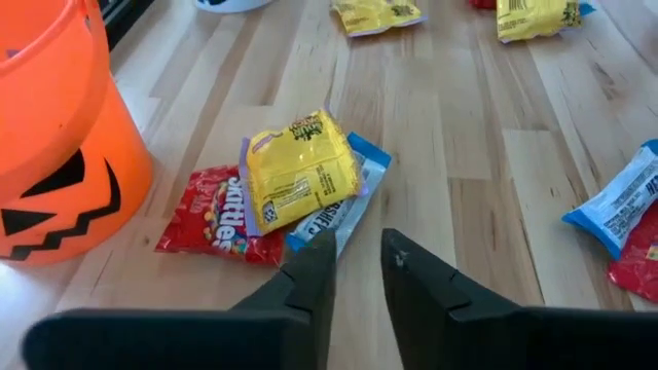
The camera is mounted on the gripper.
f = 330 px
Is the spot at x=132, y=35 further back in the scene than the yellow packet at x=303, y=171? (Y/N)
Y.
Tell me which of the red packet at x=210, y=210 and the spot at x=374, y=335 is more distant from the lens.
The red packet at x=210, y=210.
How far away from the viewer does the blue-and-white bar at x=344, y=200 sit?
Around 7.6 in.
Estimate the distance from the camera to the spot at x=614, y=248.
Around 7.1 in.
How far into the scene is the spot at x=39, y=219, counting from the camera?
Around 6.6 in.
